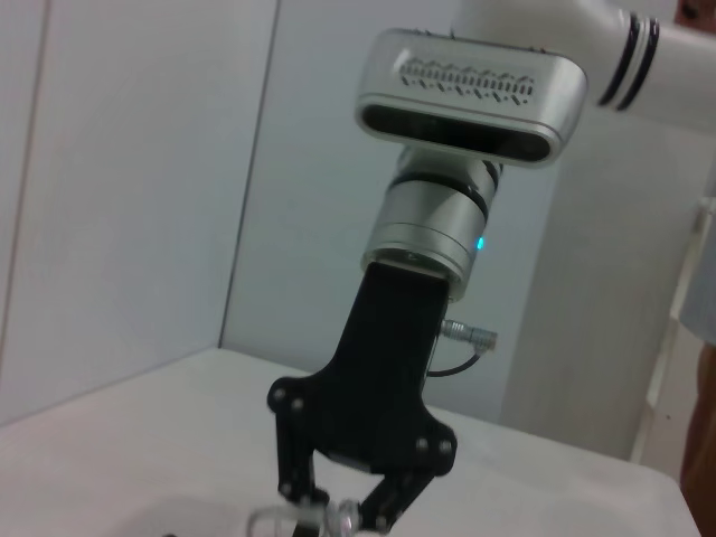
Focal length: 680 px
Prompt: Range to the spot at pixel x=119, y=239?
Response: 657mm

Prompt: the depth at the spot at pixel x=663, y=434?
Response: 1713mm

Prompt: how far away is the spot at pixel x=75, y=69 from the camera in this shot
Response: 545mm

Prompt: Tell me the distance from the viewpoint to the spot at pixel x=58, y=16.
Response: 515mm

Prompt: Need depth of the spot at pixel x=582, y=158 from the camera.
Response: 1617mm

